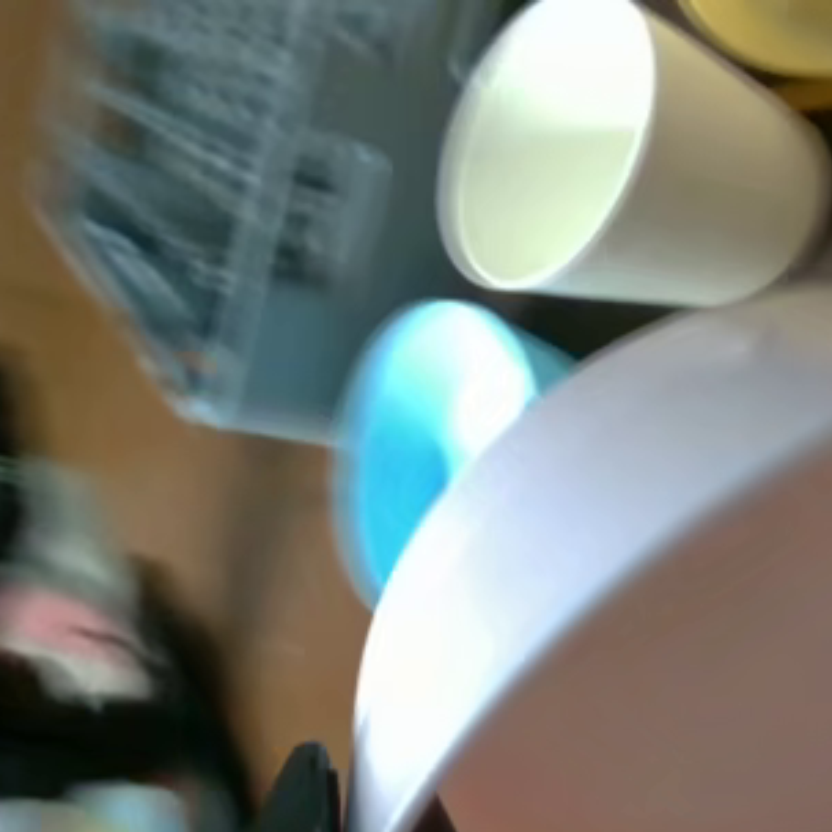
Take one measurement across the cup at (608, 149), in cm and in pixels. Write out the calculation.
True span ~ 10.3 cm
Endpoints: (450, 134), (827, 170)
Span in pixels = sqrt((827 - 450)**2 + (170 - 134)**2) = 379 px
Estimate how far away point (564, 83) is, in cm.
24.4
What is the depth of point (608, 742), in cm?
12.8
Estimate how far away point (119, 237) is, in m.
0.68
